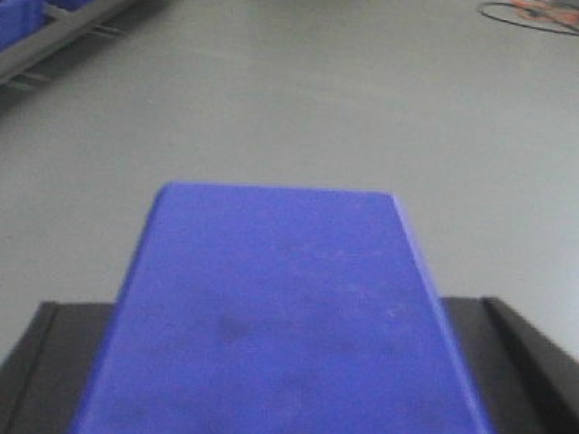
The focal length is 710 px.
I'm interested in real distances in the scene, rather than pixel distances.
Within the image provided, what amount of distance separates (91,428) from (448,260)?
1686 mm

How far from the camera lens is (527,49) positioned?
280.0cm

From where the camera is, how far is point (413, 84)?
8.114 feet

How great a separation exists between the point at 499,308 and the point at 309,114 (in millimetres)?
2152

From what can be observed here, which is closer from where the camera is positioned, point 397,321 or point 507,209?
point 397,321

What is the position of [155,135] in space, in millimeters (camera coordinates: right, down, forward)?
(-391, -238, 2043)

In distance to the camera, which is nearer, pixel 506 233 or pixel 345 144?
pixel 506 233

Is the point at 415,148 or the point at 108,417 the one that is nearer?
the point at 108,417

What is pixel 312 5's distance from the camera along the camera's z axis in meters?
3.01

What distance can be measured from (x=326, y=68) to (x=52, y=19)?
95.3 cm

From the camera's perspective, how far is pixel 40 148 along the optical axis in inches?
75.84

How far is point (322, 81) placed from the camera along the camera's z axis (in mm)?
2423

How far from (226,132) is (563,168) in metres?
0.99

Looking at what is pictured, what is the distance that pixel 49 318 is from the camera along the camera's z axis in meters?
0.10

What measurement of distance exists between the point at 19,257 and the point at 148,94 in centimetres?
83.5

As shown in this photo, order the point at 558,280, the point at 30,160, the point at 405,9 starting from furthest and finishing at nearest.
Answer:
the point at 405,9
the point at 30,160
the point at 558,280

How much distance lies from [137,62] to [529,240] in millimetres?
1416

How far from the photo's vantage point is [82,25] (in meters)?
2.23

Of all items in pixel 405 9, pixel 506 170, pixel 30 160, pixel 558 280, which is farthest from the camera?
pixel 405 9

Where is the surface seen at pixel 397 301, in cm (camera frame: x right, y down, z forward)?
(1.4, 1.1, 9.3)

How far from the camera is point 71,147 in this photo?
1.94 m

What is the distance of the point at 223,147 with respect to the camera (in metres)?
2.02

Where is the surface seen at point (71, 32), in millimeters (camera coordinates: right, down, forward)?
(-691, -585, 2181)
